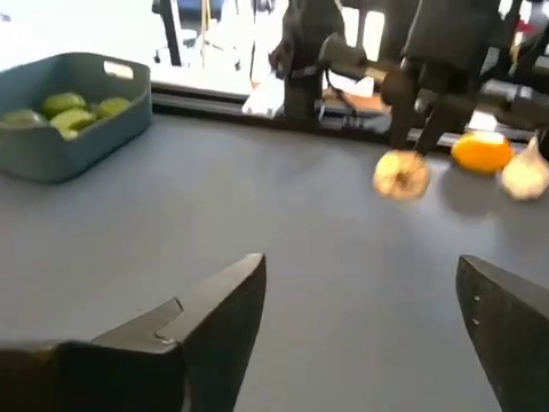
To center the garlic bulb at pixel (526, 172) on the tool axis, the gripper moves 22.8 centimetres right and 5.3 centimetres down.
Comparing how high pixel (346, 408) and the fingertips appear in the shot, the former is lower.
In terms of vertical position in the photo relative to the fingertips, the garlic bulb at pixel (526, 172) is further up.
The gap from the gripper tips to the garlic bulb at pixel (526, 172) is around 41.2 centimetres.
